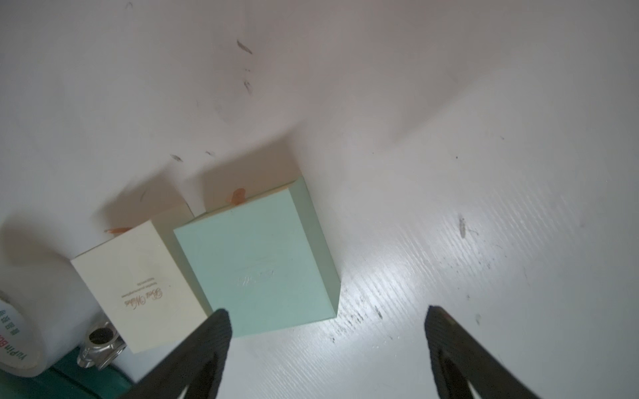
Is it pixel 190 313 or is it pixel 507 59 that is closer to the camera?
pixel 507 59

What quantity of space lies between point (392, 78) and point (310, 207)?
0.098m

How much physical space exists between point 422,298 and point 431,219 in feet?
0.204

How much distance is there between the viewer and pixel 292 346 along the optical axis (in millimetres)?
207

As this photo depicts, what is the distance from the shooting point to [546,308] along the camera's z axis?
0.552ft

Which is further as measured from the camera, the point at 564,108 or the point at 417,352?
the point at 417,352

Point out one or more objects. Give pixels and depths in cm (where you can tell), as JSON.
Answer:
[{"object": "cream box", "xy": [137, 287], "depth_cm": 17.2}, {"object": "tape roll", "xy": [21, 341]}, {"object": "mint box", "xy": [255, 262], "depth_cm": 15.1}]

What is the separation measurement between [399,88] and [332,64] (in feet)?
0.152

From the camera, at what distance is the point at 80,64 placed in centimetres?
17.0

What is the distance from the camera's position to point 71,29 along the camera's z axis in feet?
0.541

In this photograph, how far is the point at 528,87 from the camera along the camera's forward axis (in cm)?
13.8

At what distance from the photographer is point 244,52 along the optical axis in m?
0.153

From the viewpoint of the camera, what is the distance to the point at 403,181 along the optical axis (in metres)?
0.160

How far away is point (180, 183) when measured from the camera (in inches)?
7.14

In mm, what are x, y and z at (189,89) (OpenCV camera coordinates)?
(-95, -74, 163)

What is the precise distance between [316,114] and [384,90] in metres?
0.048

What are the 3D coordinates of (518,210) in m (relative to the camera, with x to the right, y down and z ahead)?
(0.137, 0.008, 0.155)
